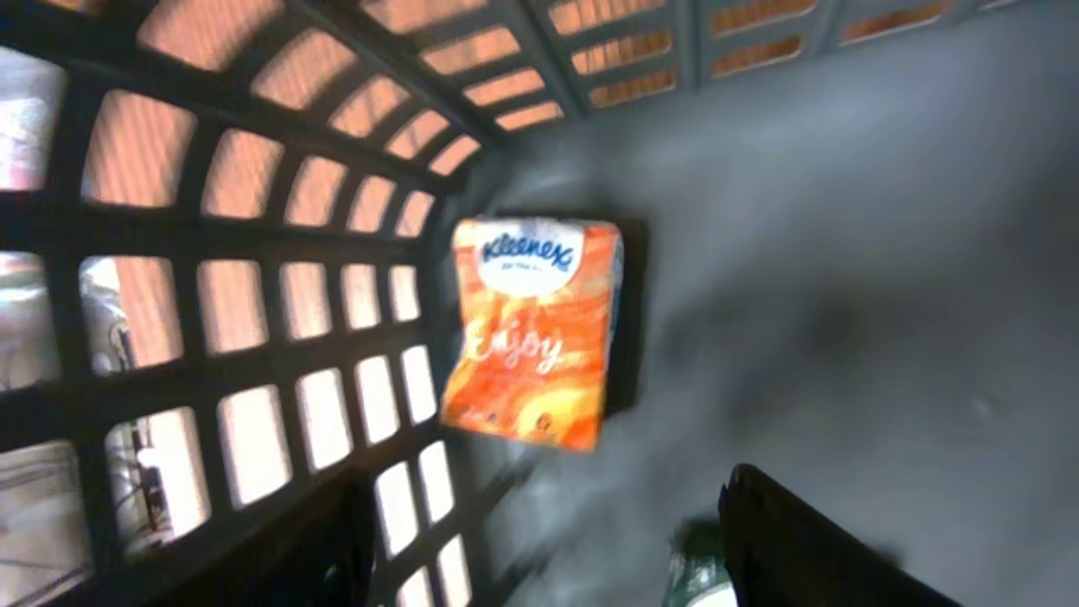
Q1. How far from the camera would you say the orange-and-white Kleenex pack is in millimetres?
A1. 170 mm.

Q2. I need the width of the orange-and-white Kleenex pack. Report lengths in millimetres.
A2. 47 mm.

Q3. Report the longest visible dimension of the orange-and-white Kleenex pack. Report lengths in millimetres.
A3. 70 mm.

